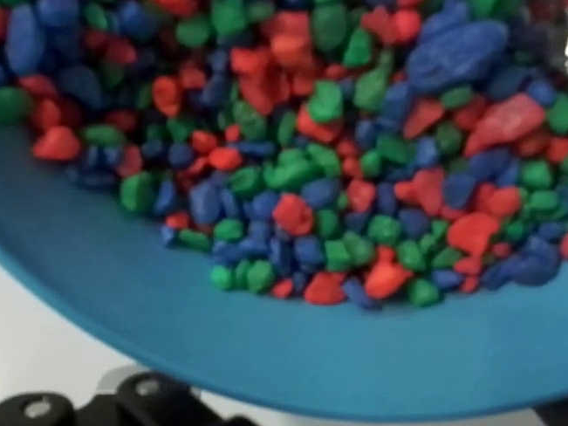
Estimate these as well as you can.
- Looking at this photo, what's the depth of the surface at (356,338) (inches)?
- Roughly 5.3 inches from the viewpoint.
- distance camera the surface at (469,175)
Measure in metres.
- I'd estimate 0.137 metres.
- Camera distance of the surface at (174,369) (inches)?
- About 4.4 inches from the camera.
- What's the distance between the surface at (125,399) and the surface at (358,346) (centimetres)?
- I'd say 4.9 centimetres.
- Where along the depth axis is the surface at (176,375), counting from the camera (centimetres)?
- The surface at (176,375) sits about 11.1 centimetres away.
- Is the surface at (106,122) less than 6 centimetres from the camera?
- No
